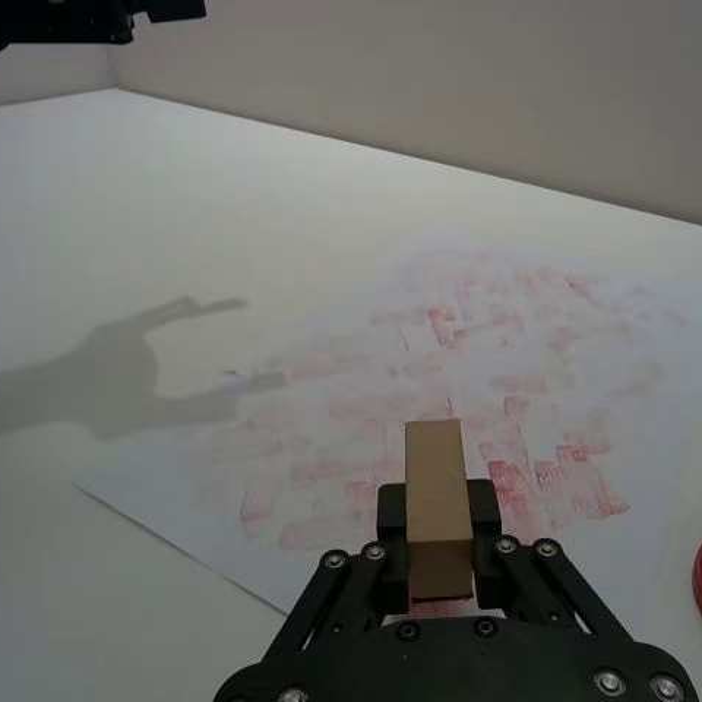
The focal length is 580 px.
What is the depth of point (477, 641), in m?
0.107
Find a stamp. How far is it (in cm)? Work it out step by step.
Location: (436, 499)
Edge pixels: (434, 422), (443, 600)
Apparent span = √((443 − 434)² + (600 − 422)²) = 178 px
Physical span ≈ 5.0 cm
Distance from the camera = focal length × physical span / apparent span = 580 × 5.0 / 178 = 16.3 cm
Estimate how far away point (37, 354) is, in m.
0.284
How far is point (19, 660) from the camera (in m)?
0.164
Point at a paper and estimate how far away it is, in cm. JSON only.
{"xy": [511, 367], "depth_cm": 28.9}
